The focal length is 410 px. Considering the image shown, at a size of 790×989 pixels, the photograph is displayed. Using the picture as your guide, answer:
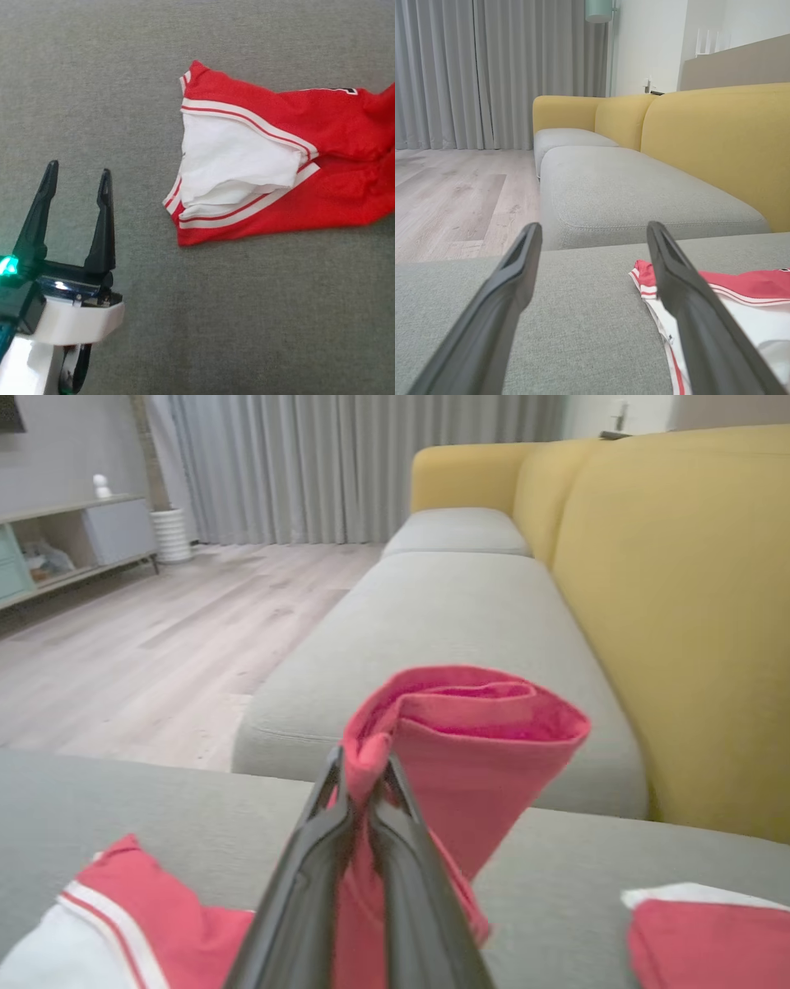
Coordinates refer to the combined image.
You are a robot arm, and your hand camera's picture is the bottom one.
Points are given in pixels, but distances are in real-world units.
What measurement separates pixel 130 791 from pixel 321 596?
1931 mm

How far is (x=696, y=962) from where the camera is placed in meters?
0.213

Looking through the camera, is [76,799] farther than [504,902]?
Yes

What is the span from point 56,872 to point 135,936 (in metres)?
0.120

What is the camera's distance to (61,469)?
2.252 m

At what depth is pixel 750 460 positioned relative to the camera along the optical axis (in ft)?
1.660

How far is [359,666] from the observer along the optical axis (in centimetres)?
63.6

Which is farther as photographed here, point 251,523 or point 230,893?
point 251,523

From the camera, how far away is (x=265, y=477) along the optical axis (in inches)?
132.14

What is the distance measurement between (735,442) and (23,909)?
2.989 ft

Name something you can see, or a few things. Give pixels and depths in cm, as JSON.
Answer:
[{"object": "garment", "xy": [479, 725], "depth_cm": 14.7}]

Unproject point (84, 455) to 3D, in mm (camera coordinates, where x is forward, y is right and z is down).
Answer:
(2405, -1933, -1481)

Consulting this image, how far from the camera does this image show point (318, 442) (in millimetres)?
3193

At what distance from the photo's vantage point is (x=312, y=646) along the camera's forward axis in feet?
2.392

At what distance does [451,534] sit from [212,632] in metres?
1.085

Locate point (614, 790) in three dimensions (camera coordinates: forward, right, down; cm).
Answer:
(48.5, 25.3, 11.4)

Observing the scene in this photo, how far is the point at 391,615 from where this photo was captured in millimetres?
834

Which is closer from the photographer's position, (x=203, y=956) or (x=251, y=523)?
(x=203, y=956)
